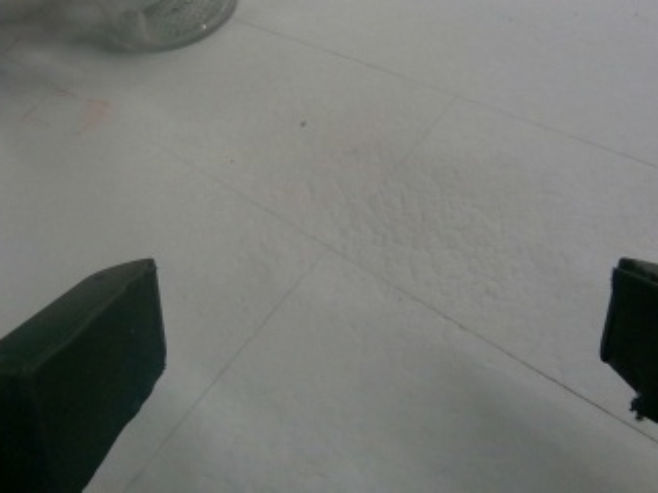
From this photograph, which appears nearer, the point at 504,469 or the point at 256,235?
the point at 504,469

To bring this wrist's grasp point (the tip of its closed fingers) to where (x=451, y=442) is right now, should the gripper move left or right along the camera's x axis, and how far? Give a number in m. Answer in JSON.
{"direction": "right", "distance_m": 0.023}

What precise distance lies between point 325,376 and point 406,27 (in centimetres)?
18.1

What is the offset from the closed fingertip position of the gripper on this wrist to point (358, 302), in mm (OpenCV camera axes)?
(-2, 13, 40)

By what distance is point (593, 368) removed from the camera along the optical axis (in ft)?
0.422

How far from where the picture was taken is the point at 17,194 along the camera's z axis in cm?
20.9

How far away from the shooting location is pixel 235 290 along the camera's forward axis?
0.163 m

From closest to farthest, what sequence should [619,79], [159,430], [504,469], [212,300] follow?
[504,469]
[159,430]
[212,300]
[619,79]

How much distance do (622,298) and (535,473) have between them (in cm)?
6.3

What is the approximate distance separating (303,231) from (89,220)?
0.311 feet

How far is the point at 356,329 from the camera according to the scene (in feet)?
0.483

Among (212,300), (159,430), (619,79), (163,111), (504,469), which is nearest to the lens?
(504,469)

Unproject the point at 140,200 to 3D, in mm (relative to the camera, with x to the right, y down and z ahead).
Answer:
(-81, -20, 194)

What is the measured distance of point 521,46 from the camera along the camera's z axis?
0.678 ft

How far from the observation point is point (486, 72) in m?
0.201

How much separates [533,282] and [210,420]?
11.3 centimetres

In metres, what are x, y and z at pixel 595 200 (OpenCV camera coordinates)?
(0.096, -0.017, 0.158)

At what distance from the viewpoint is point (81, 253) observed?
18.3 centimetres

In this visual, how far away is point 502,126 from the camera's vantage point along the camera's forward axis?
183 mm

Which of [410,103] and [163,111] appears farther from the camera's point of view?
[163,111]

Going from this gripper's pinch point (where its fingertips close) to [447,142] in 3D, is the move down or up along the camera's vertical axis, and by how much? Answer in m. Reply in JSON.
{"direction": "up", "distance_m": 0.049}

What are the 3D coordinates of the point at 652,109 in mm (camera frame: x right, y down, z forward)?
(130, -55, 174)

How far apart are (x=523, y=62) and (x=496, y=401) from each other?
0.153 metres

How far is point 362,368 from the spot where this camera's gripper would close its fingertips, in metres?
0.043

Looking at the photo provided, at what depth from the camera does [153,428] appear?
0.141 meters

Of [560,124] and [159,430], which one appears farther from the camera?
[560,124]
